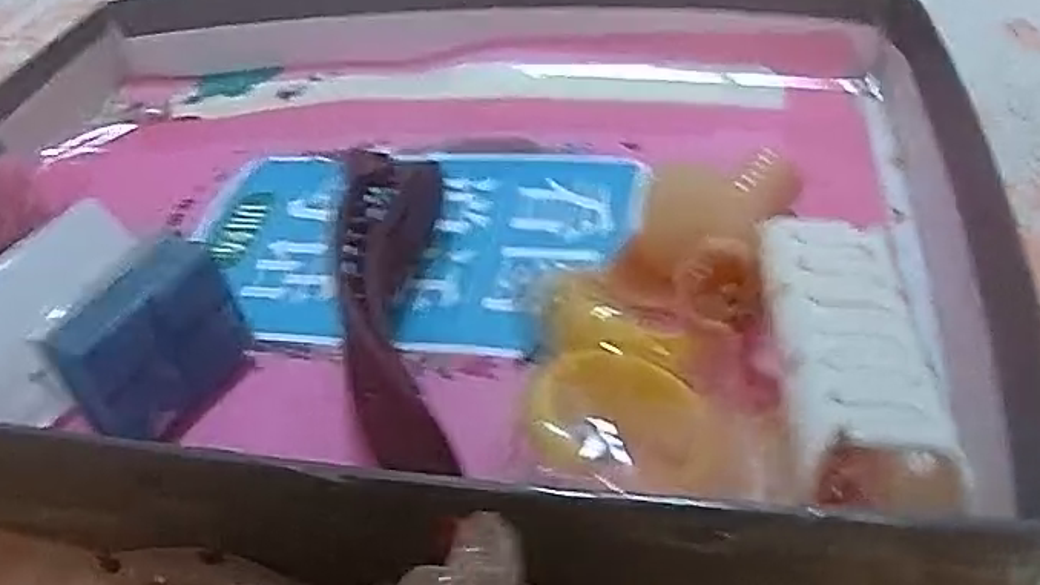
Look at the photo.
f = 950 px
### Any idea how wide the blue box seen at (158,341) is? No need to be exact.
4 centimeters

### How far apart are the blue box seen at (158,341) and the shallow brown box tray seen at (746,576) in real space, point to point? No need to be exact.
13 centimeters

### The blue box seen at (158,341) — depth? No need to be exact.
20 centimeters

